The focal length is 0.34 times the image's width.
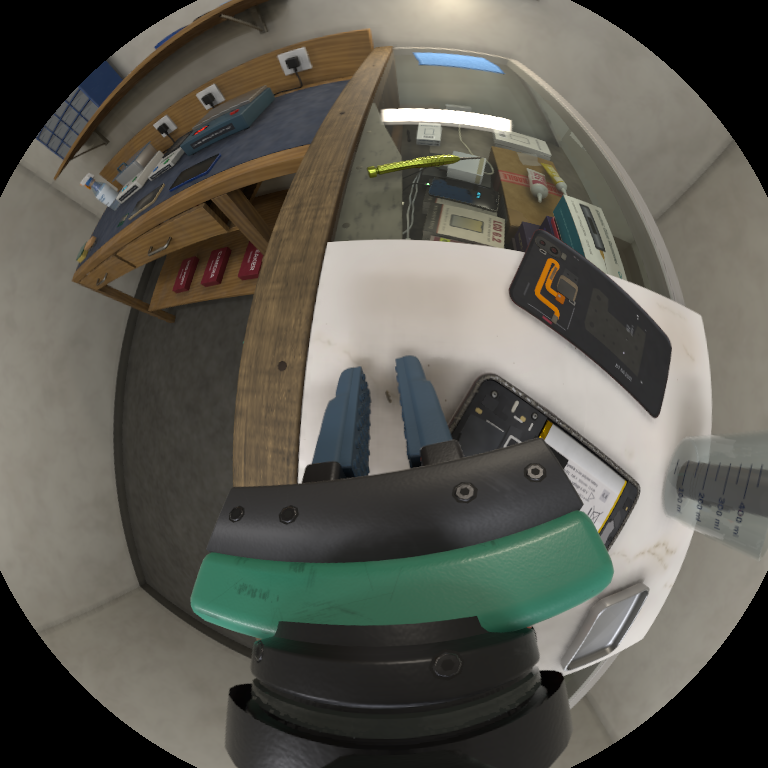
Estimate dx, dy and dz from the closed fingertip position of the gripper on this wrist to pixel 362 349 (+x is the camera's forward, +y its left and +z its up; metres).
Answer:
(0.021, 0.011, 0.016)

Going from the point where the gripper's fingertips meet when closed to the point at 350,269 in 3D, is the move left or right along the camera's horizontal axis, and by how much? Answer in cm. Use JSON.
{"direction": "left", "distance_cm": 2.0}

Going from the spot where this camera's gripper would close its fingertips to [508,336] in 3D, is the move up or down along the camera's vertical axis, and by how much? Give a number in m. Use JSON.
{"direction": "up", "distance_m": 0.024}

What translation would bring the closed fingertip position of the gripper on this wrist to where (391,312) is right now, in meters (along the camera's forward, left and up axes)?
(0.022, -0.005, 0.038)

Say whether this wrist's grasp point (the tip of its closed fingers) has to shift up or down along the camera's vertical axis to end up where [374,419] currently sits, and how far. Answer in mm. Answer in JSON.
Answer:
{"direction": "down", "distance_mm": 22}

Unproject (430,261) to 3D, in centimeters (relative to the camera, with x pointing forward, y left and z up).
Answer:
(14.4, -2.9, 7.5)

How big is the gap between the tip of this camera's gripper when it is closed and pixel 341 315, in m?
0.051

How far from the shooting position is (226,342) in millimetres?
1063

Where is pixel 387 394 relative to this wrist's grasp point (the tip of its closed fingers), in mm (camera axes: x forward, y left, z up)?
(15, -3, -8)

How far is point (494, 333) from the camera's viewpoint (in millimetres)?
135

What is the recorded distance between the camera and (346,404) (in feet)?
0.296

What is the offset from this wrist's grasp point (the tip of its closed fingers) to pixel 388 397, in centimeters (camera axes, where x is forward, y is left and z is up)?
(1.4, -0.3, -1.0)

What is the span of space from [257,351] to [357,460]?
4.50 inches

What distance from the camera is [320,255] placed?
6.04 inches

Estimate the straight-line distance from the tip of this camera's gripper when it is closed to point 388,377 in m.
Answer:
0.018

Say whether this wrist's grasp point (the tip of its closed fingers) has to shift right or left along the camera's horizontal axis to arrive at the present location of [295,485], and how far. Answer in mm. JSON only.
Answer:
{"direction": "left", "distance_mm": 19}

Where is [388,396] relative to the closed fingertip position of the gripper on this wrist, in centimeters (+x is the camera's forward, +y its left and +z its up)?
(1.4, -0.3, -0.9)

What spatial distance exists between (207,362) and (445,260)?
1298 millimetres
